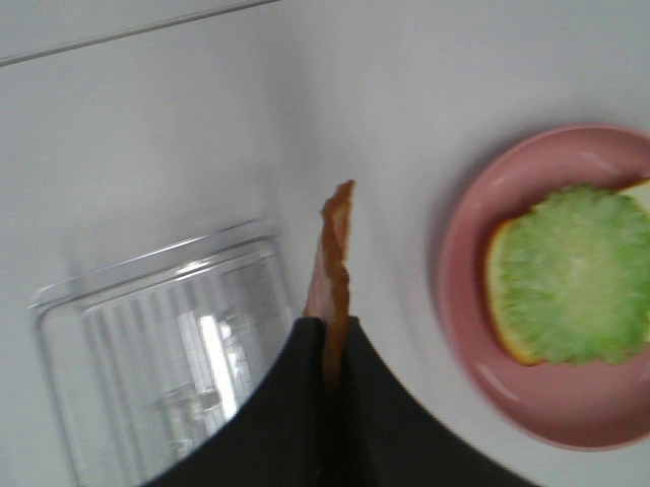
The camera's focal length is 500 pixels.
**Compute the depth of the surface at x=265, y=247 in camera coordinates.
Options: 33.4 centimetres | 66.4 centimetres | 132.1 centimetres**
33.4 centimetres

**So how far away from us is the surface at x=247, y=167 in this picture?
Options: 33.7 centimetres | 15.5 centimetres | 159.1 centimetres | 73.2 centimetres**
33.7 centimetres

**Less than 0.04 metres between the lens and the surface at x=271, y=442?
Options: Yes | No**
No

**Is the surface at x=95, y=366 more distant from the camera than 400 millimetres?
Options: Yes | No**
No

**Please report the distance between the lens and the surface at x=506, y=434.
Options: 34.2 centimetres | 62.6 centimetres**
34.2 centimetres

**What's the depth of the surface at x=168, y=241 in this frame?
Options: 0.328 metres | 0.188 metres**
0.328 metres

